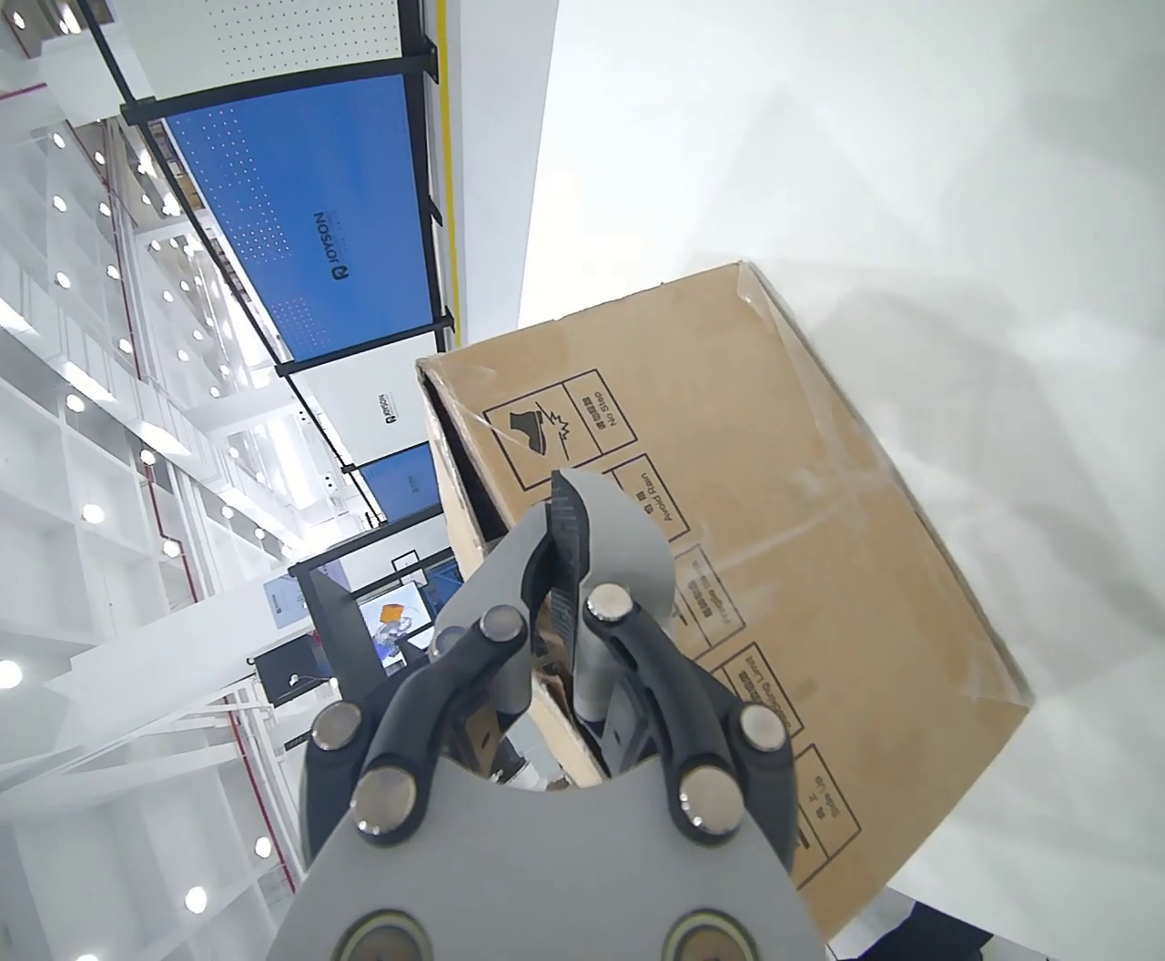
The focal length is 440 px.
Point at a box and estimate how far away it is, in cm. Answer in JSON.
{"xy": [819, 595], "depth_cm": 17.1}
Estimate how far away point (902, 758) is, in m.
0.158
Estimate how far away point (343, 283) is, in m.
2.331
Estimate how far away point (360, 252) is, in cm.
224.9
